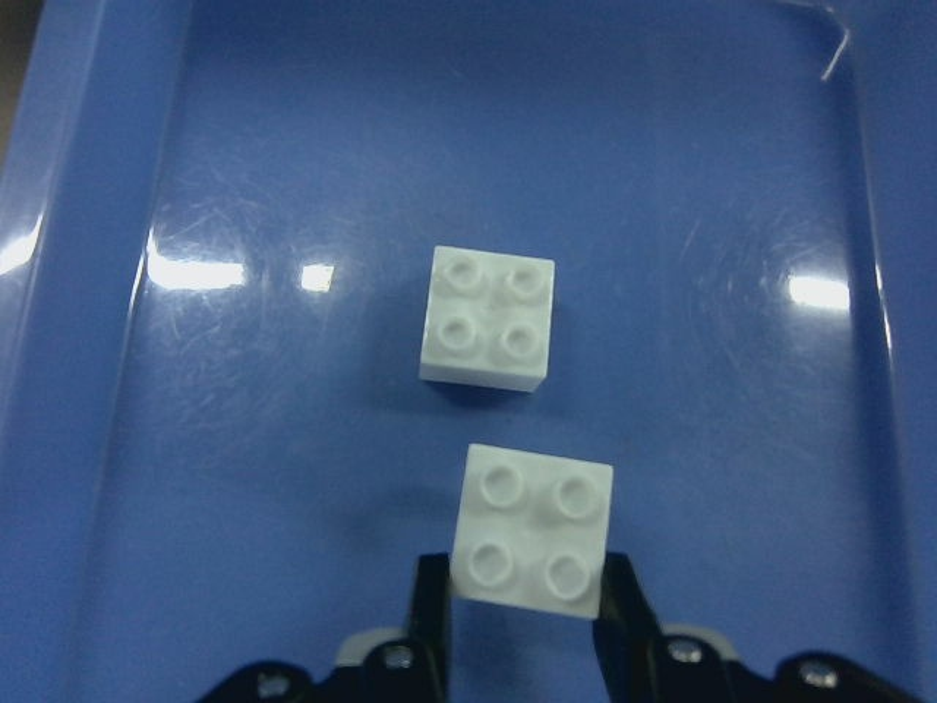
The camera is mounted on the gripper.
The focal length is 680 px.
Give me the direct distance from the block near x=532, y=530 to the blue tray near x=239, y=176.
0.131 m
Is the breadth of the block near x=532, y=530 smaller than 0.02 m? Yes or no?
No
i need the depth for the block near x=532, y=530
0.143 m
